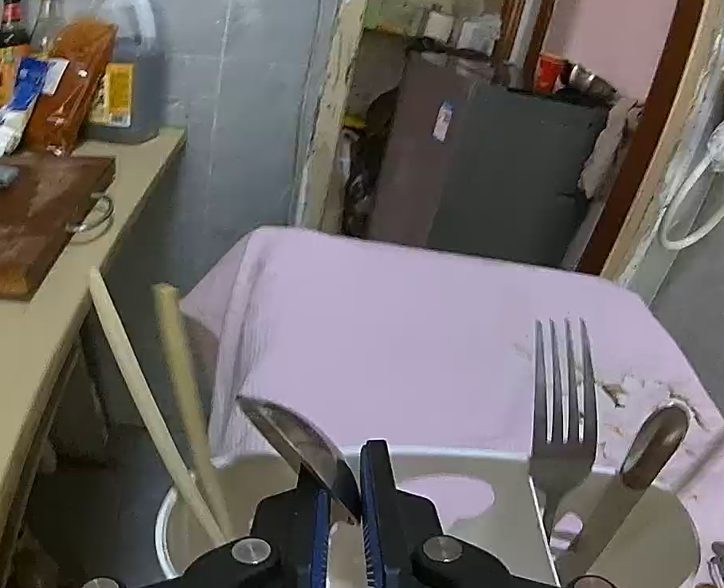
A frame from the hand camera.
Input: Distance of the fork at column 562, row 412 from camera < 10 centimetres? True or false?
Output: false
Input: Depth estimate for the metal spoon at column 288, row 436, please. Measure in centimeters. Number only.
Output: 10.3
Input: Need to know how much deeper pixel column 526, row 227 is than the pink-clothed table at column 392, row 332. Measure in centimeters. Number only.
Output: 95.4
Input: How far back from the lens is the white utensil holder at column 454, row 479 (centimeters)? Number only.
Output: 16.5
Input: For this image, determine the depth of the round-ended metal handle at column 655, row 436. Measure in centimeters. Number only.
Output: 15.1
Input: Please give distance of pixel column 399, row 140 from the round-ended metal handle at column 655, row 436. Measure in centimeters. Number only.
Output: 148.5
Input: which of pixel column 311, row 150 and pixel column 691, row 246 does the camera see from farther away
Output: pixel column 691, row 246
